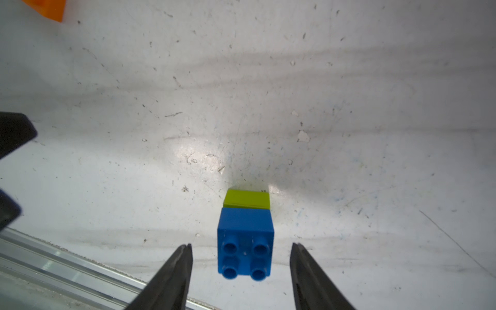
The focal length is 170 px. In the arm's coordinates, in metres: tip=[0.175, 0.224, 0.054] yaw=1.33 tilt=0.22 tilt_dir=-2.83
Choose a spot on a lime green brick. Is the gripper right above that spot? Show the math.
Lime green brick: pixel (247, 198)
Going straight down, the gripper lands at: (243, 251)
Gap right in the image: about -0.001 m
Gap up in the image: about 0.014 m
Image right, in the arm's axes = (cos(yaw), sin(yaw)) = (cos(1.33), sin(1.33)) = (0.238, 0.971)
Image up, in the arm's axes = (-sin(yaw), cos(yaw)) = (-0.971, 0.238)
Move = gap right * image right + gap up * image up = -0.001 * (0.238, 0.971) + 0.014 * (-0.971, 0.238) = (-0.014, 0.002) m
Target = tip + move = (0.175, 0.224) + (-0.014, 0.002) = (0.161, 0.226) m
Length of the move = sqrt((-0.014)^2 + 0.002^2) = 0.014 m
Lined up (within 0.02 m)? 0.014 < 0.02, so yes
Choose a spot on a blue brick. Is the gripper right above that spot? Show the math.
Blue brick: pixel (246, 241)
Going straight down, the gripper lands at: (243, 251)
Gap right in the image: about 0.001 m
Gap up in the image: about 0.005 m
Image right, in the arm's axes = (cos(yaw), sin(yaw)) = (cos(1.33), sin(1.33)) = (0.238, 0.971)
Image up, in the arm's axes = (-sin(yaw), cos(yaw)) = (-0.971, 0.238)
Move = gap right * image right + gap up * image up = 0.001 * (0.238, 0.971) + 0.005 * (-0.971, 0.238) = (-0.005, 0.002) m
Target = tip + move = (0.175, 0.224) + (-0.005, 0.002) = (0.170, 0.226) m
Length of the move = sqrt((-0.005)^2 + 0.002^2) = 0.005 m
Lined up (within 0.02 m)? 0.005 < 0.02, so yes
